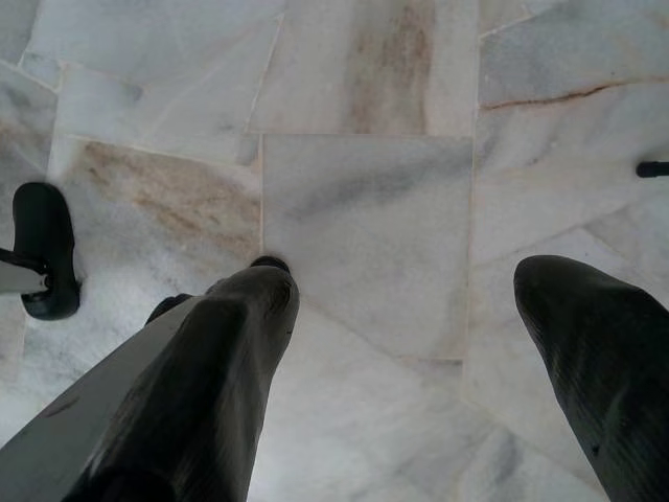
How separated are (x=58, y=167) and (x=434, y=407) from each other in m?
0.669

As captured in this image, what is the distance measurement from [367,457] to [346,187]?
0.428m

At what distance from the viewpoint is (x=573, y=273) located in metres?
0.084

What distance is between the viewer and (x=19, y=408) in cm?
64.2

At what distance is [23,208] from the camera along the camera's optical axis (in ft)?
1.919

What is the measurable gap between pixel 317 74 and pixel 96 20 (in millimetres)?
313

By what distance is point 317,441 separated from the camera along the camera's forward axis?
0.665m

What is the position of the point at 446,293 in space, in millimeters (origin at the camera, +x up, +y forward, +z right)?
(-68, 651, 178)

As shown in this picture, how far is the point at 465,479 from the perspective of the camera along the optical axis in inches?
27.14

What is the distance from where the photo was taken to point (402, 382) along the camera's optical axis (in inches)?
26.07

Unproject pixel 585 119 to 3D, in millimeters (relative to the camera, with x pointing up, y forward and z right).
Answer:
(199, 638, 389)

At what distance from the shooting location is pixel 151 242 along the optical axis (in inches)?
24.41

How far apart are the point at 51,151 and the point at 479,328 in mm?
685

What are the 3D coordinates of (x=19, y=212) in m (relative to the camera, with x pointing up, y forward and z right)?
(0.052, 0.586, -0.434)

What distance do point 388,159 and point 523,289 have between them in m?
0.550

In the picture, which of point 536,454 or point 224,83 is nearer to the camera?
point 224,83

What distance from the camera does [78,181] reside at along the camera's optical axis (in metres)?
0.605

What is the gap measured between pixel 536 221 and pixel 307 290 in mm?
369

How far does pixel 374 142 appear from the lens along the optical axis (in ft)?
2.042
